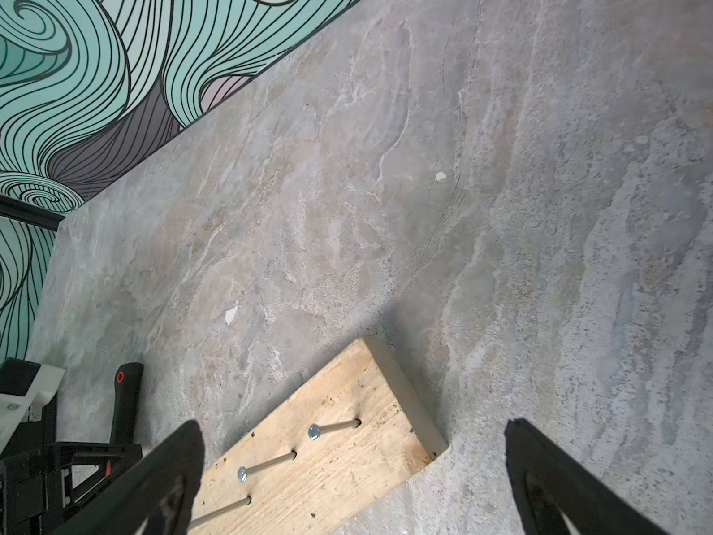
<question>Relative to the hand, does the black handle located at [127, 382] fall on the left or right? Reply in plain English.</question>
<answer>Left for the black handle located at [127, 382].</answer>
<question>Left or right: which way must the jaws travel to line up with the nail located at [315, 430]? Reply in plain English.</question>
<answer>Left, that's it.</answer>
<question>What's the along-axis gap between the gripper tips and the plank located at [347, 467] (meters)? Reply in plain English.</question>
<answer>0.050 meters ahead.</answer>
<question>How far does the plank located at [347, 467] sit to either side of the jaws (meters)? Reply in plain English.</question>
<answer>I'd say 0.001 meters left.</answer>
<question>Which way in the onboard image, up or down, gets the tool pointing at the plank located at [347, 467]? Reply in plain English.</question>
<answer>Down.</answer>
